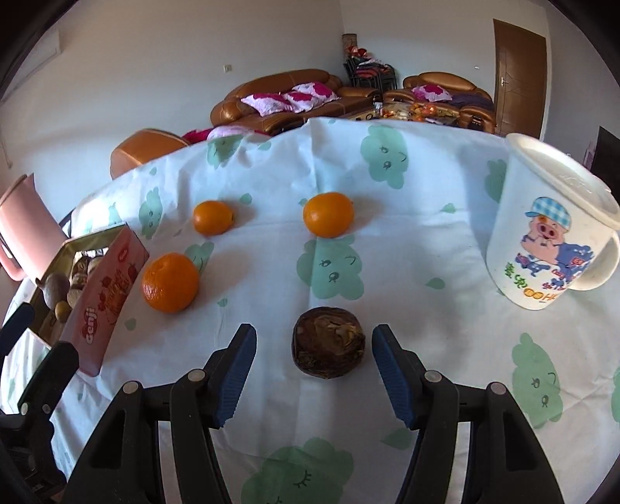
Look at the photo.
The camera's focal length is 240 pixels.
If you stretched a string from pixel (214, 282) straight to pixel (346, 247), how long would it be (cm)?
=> 10.4 centimeters.
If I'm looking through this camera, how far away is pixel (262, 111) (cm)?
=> 183.7 centimeters.
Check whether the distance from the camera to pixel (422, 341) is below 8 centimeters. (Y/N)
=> N.
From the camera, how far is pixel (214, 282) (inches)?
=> 6.8 inches.
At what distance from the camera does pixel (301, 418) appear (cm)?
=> 10.3 centimeters.
